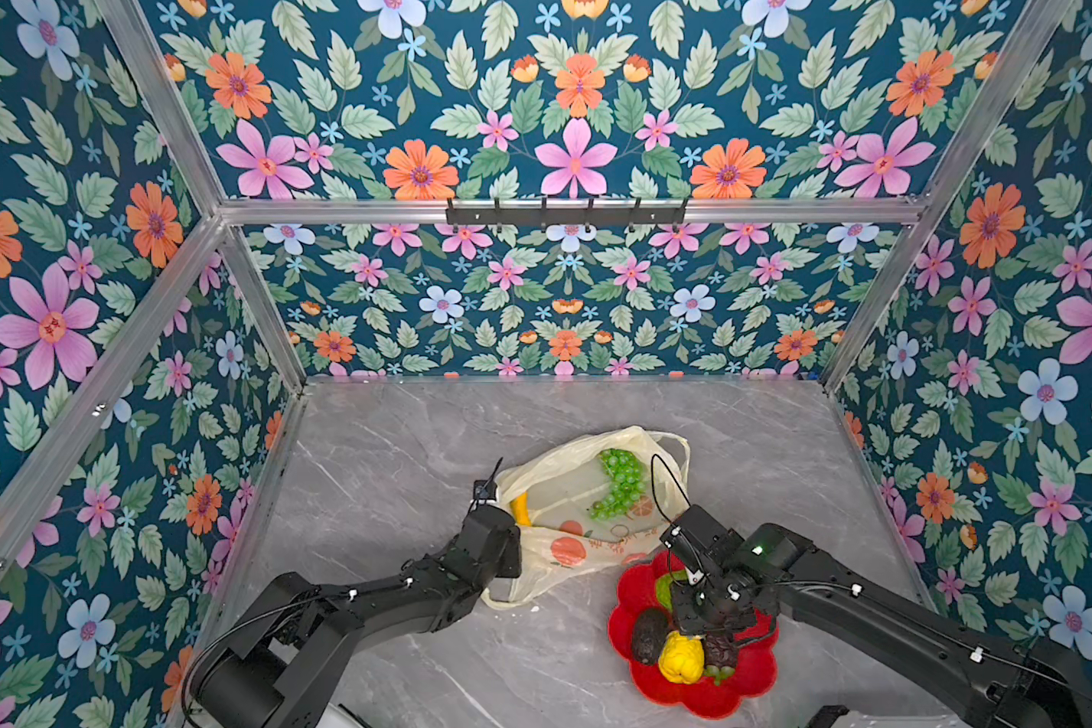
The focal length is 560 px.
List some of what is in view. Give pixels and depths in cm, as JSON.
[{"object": "black hook rail", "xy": [542, 217], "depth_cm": 93.7}]
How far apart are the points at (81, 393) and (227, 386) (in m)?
0.354
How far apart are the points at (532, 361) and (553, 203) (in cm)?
36.4
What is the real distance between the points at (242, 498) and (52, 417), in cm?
44.7
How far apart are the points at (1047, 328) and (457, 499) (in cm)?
92.0
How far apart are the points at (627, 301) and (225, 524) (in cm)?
86.8
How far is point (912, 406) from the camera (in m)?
1.016
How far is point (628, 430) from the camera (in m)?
0.975
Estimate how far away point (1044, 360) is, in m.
0.754
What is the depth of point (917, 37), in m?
0.768
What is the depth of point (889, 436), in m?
1.084
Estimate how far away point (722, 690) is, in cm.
80.3
